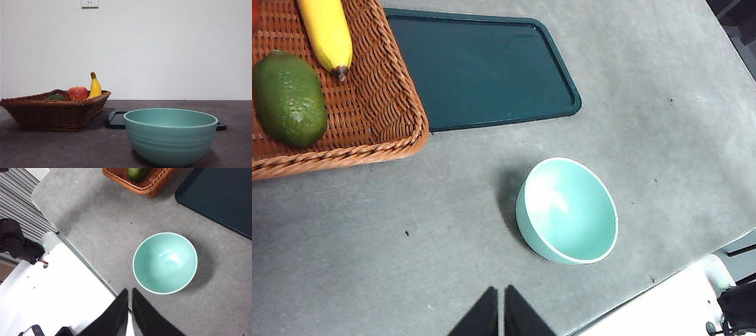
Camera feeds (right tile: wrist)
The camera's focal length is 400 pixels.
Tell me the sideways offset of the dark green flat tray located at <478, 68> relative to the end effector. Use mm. left: 30 millimetres
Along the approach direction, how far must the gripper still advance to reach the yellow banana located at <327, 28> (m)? 0.298 metres
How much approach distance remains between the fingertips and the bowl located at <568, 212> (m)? 0.343 metres
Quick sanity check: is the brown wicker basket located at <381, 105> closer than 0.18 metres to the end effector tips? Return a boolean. false
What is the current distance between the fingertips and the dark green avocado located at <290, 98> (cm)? 28.0 centimetres
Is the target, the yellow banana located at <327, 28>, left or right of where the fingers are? left
